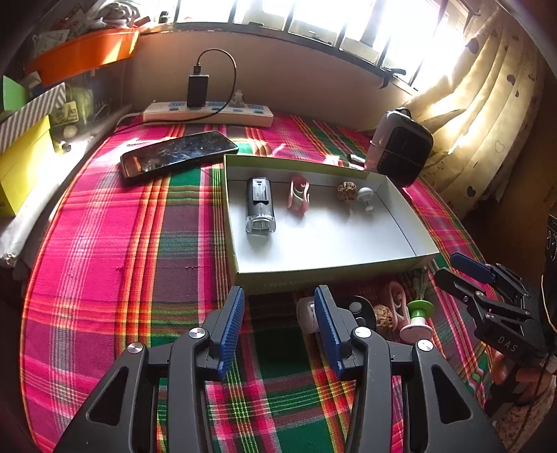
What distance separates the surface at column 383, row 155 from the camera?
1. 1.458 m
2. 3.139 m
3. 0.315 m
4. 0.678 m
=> 3
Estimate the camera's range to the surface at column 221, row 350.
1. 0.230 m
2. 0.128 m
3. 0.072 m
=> 3
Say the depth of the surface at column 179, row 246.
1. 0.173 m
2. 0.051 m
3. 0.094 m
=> 1
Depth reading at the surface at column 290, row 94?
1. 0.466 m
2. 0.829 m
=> 1
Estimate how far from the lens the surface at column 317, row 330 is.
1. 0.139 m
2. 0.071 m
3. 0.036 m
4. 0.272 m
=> 1
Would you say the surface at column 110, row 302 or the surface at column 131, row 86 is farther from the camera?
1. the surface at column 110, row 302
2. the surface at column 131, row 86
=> 2
